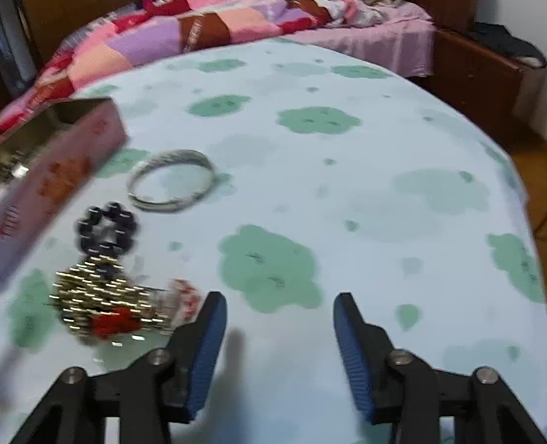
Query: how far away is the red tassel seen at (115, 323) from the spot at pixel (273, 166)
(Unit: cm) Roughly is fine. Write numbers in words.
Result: Fifteen centimetres.
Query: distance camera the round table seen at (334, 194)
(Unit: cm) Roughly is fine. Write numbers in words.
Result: Nineteen centimetres.
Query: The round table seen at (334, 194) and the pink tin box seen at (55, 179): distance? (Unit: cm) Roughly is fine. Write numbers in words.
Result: Twenty-two centimetres.
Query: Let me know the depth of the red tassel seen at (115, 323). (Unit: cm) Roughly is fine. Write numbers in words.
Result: Thirteen centimetres.
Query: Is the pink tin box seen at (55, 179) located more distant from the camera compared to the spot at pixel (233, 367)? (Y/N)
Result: Y.
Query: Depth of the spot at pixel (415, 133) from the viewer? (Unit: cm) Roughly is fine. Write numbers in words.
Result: Twenty-two centimetres.
